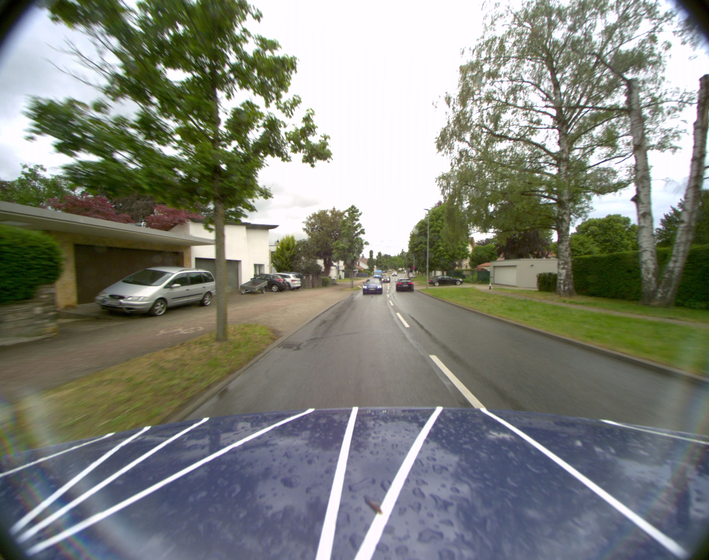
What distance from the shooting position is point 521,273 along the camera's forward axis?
88.3ft

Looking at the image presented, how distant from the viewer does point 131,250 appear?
1077cm

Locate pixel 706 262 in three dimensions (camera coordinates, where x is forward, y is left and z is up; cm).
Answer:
(1018, -1434, 85)

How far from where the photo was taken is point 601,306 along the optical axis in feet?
36.9

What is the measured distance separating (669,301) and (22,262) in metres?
19.6

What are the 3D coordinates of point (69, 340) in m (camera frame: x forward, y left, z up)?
(6.29, 7.24, -1.45)

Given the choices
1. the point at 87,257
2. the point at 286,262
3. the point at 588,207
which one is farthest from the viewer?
the point at 286,262

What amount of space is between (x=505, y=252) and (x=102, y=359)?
64.0 meters

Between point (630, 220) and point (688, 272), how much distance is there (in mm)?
75216

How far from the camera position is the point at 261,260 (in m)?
27.1

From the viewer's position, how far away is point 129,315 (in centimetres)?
827

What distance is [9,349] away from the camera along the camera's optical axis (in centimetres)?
524

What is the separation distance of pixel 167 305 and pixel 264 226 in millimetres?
18394

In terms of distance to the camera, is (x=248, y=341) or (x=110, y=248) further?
(x=110, y=248)

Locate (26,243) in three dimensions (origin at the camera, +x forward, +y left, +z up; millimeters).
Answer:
(5422, 7161, 851)

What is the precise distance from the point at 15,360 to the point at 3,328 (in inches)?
42.2

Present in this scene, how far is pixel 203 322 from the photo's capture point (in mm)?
8679

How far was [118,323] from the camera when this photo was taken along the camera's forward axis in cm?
824

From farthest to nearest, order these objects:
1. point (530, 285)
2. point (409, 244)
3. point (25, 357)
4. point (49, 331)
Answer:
point (409, 244) → point (530, 285) → point (49, 331) → point (25, 357)

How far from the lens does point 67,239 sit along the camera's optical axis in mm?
8566

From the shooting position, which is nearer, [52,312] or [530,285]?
[52,312]

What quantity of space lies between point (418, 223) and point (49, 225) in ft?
116

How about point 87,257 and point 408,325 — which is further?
point 87,257
